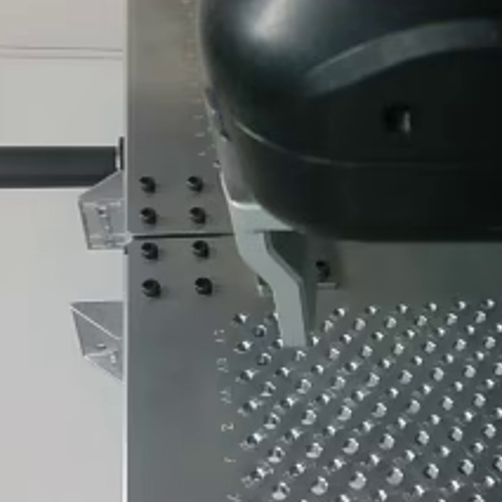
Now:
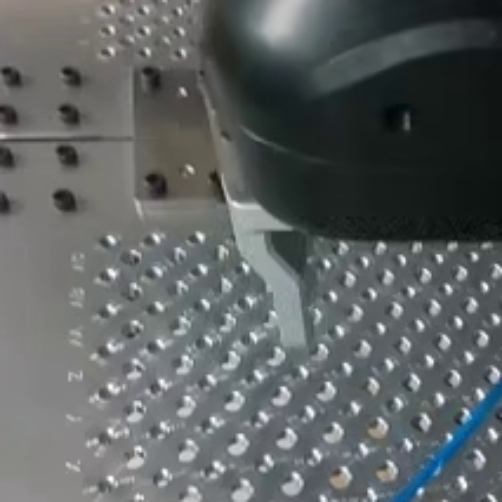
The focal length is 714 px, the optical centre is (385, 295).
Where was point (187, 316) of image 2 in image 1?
[307, 378]
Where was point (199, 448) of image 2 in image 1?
[328, 484]
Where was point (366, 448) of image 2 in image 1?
[458, 484]
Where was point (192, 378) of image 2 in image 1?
[316, 428]
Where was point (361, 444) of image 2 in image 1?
[454, 480]
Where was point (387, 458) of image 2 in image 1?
[475, 491]
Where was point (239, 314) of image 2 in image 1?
[347, 376]
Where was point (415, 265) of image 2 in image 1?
[483, 333]
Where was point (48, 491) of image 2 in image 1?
out of view
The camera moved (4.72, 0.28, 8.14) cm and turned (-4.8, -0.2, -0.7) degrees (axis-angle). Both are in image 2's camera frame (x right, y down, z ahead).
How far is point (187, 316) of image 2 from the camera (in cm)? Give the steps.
Same point in image 1: (307, 378)
Lens distortion: small
Corrected for the turn = (307, 378) rotated by (4.8, 0.2, 0.7) degrees = (309, 317)
Disparity in x = 309 - 187 = 122 px
Pixels from centre = 309 - 385 = -76 px
Depth = (focal length · move right - pixels from centre · move ahead) / disparity = (714 · 4.72 - (-76) · 8.14) / 122 = (3370.08 - (-618.64)) / 122 = 3988.72 / 122 = 32.7 cm
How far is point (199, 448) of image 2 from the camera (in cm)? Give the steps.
Same point in image 1: (328, 484)
Lens distortion: small
Corrected for the turn = (328, 484) rotated by (4.8, 0.2, 0.7) degrees = (330, 421)
Disparity in x = 330 - 199 = 131 px
Pixels from centre = 330 - 385 = -55 px
Depth = (focal length · move right - pixels from centre · move ahead) / disparity = (714 · 4.72 - (-55) · 8.14) / 131 = (3370.08 - (-447.7)) / 131 = 3817.78 / 131 = 29.1 cm
